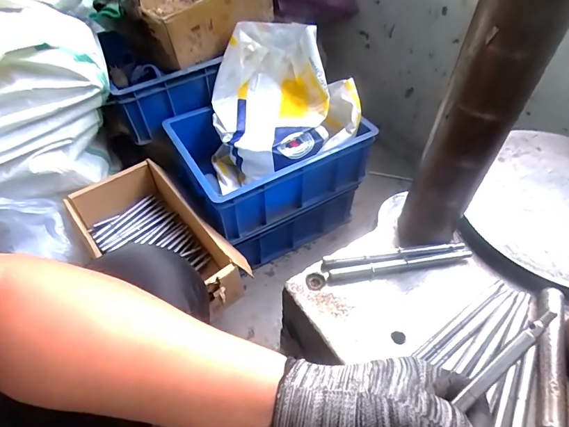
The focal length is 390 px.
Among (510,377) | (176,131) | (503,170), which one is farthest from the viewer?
(176,131)

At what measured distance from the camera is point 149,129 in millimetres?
876

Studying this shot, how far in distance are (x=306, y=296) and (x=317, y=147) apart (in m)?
0.50

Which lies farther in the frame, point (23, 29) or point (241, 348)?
point (23, 29)

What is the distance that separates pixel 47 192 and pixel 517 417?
869 millimetres

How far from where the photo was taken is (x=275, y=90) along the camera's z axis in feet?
3.03

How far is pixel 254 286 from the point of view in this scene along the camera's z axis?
91.7 centimetres

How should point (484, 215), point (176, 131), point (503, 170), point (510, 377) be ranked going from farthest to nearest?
1. point (176, 131)
2. point (503, 170)
3. point (484, 215)
4. point (510, 377)

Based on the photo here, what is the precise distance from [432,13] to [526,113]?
1.112 feet

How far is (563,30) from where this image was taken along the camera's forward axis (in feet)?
0.88

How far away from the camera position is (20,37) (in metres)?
0.70

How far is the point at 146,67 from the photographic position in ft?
2.65

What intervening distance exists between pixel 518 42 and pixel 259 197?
553 millimetres

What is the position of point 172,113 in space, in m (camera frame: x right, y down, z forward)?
(-0.250, -0.225, 0.868)

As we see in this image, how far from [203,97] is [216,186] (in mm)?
204

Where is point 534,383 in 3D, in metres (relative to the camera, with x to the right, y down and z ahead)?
(0.225, 0.153, 0.348)

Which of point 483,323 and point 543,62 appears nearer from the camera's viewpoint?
point 543,62

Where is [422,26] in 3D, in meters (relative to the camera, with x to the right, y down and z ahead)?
(0.357, -0.483, 1.003)

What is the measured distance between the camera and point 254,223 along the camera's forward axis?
32.58 inches

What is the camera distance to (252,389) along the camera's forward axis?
0.867 feet

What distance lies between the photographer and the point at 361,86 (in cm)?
126.7

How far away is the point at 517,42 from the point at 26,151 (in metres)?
0.79

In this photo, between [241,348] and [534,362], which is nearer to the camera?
[241,348]
